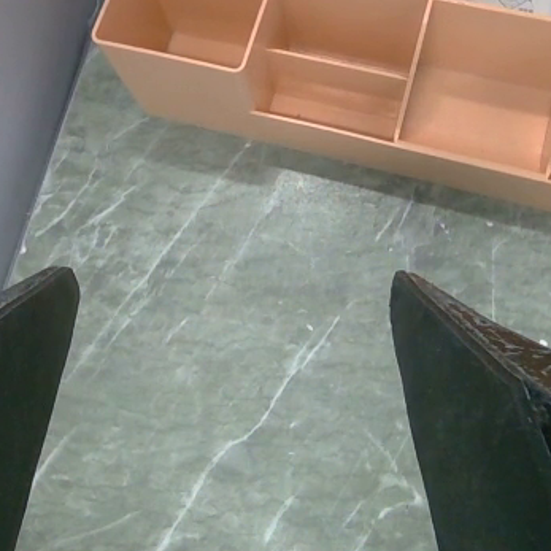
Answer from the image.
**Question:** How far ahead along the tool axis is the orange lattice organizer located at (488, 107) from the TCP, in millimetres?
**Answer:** Roughly 188 mm ahead of the tips.

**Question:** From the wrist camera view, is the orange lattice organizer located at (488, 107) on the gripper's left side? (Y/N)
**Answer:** N

